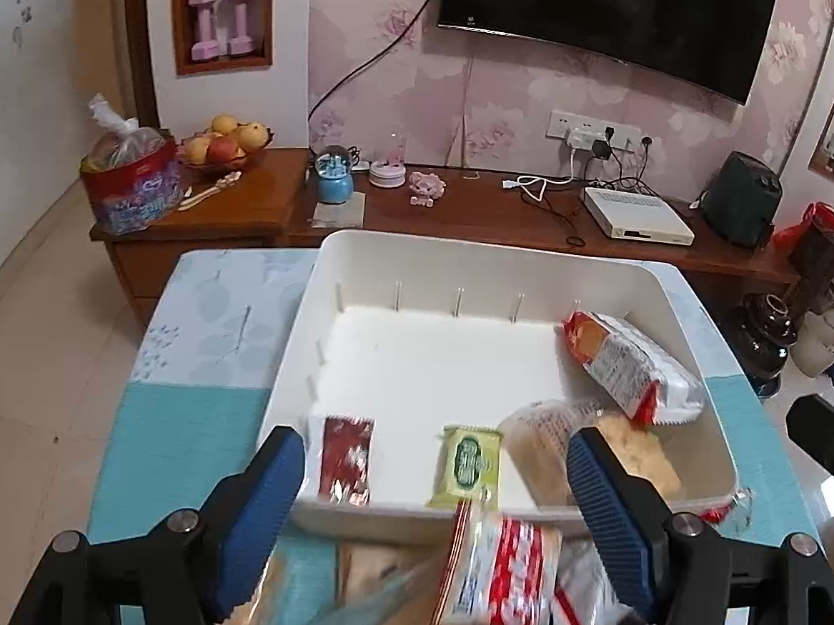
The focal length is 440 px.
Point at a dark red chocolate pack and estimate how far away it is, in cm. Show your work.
Position in the image: (348, 460)
Edge pixels: (320, 458), (367, 462)
Size in pixels = √((367 - 320)² + (462 - 458)²) = 47 px
Physical size ≈ 3.5 cm
Distance from the camera = focal length · physical size / size in pixels = 440 · 3.5 / 47 = 32.8 cm
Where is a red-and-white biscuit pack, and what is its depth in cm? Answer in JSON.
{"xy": [630, 369], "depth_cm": 31.1}
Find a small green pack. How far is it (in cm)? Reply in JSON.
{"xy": [469, 466], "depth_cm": 30.9}
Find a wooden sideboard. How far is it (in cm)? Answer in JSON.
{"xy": [469, 216], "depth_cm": 113.7}
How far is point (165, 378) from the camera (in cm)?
35.0
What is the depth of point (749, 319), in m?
1.161
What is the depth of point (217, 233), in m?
0.831
